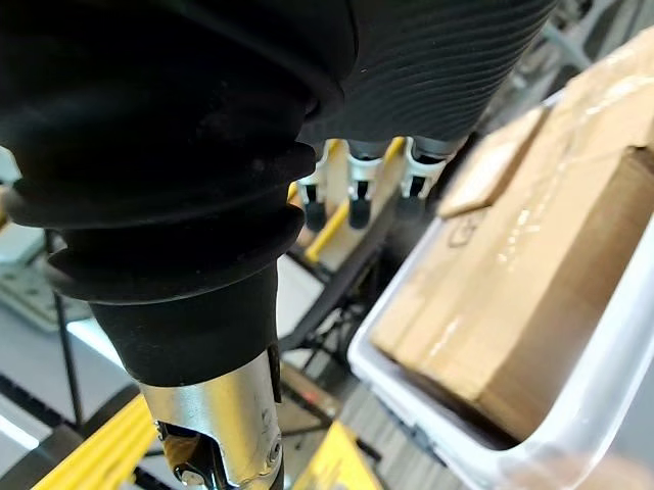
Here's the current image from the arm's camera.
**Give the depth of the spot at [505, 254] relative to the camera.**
roughly 303mm

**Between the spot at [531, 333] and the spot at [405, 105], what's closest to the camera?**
the spot at [405, 105]

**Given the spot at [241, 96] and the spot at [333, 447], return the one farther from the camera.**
the spot at [333, 447]

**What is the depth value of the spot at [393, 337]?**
roughly 414mm

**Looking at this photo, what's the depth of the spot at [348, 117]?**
roughly 86mm

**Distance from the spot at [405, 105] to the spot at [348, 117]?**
roughly 15mm

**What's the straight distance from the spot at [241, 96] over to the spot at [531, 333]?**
roughly 257mm

